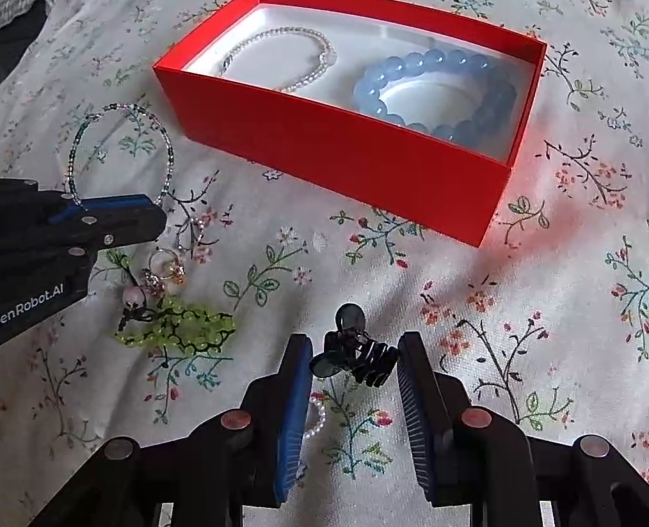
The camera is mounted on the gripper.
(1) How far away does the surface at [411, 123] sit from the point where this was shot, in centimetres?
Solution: 15.5 centimetres
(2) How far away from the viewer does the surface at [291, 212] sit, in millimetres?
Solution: 185 millimetres
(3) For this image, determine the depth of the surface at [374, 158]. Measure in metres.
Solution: 0.150 metres
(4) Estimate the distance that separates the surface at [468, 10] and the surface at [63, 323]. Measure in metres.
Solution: 0.326 metres
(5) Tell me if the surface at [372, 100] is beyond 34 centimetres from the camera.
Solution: No
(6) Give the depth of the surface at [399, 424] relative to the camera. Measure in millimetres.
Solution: 139 millimetres
